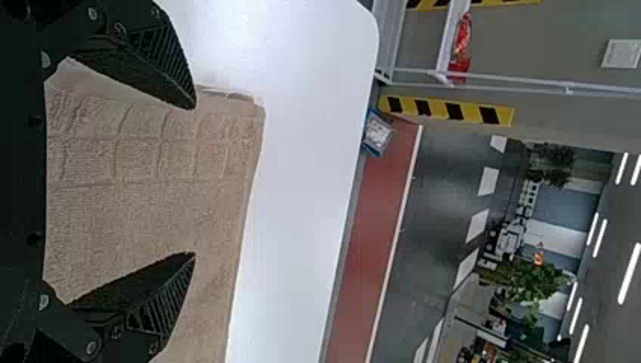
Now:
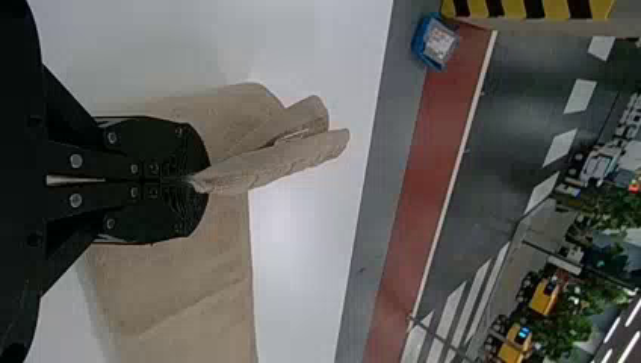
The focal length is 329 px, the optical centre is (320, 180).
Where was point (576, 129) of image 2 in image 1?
[488, 209]
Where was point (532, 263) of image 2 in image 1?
[464, 339]
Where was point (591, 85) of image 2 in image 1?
[495, 172]
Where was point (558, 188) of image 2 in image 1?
[479, 262]
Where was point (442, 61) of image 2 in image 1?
[380, 149]
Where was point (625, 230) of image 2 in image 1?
[537, 302]
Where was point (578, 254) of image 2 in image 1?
[501, 327]
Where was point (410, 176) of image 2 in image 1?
[351, 256]
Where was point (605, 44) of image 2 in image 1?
[501, 140]
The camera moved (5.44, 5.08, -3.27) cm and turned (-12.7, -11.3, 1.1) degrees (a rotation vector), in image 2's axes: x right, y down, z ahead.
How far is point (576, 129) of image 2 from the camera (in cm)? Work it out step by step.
Same point in image 1: (488, 209)
Lens distortion: small
Without the rotation = (488, 209) rotated by (12.7, 11.3, -1.1) degrees = (582, 130)
Shift in x = 582 - 576 = 6 px, too small to triangulate
Estimated depth ~ 649.3 cm
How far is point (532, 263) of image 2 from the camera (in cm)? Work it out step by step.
Same point in image 1: (464, 339)
Lens distortion: small
Without the rotation = (464, 339) rotated by (12.7, 11.3, -1.1) degrees = (536, 265)
Shift in x = 536 - 532 = 4 px, too small to triangulate
Estimated depth ~ 812.7 cm
